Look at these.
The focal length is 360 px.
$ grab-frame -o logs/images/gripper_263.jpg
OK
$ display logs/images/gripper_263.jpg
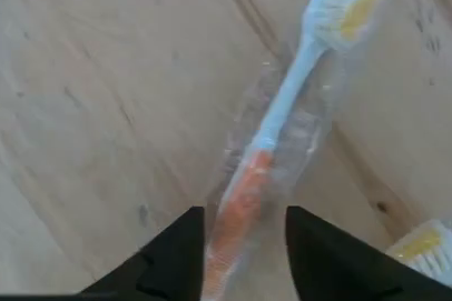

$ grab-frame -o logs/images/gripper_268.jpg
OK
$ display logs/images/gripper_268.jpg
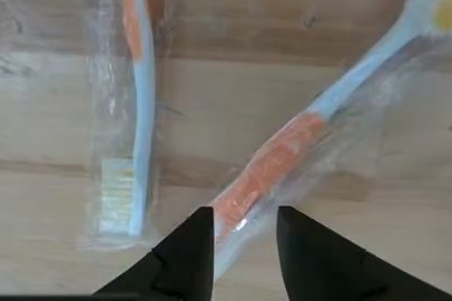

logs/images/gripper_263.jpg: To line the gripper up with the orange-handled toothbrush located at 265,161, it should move 0.7 centimetres right and 1.5 centimetres up.
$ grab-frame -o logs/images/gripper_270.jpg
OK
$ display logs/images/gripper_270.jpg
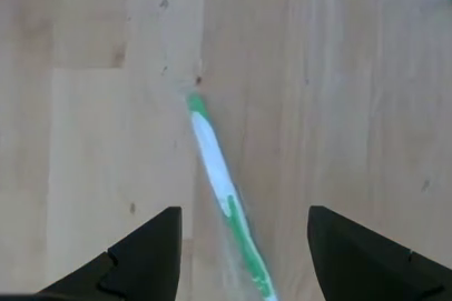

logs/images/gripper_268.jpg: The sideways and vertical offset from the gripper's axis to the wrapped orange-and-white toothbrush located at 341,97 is 3.1 centimetres right and 3.4 centimetres up.
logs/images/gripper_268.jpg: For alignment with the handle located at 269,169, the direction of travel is right.
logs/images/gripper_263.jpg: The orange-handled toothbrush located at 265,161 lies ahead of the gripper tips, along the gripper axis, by 1.0 centimetres.
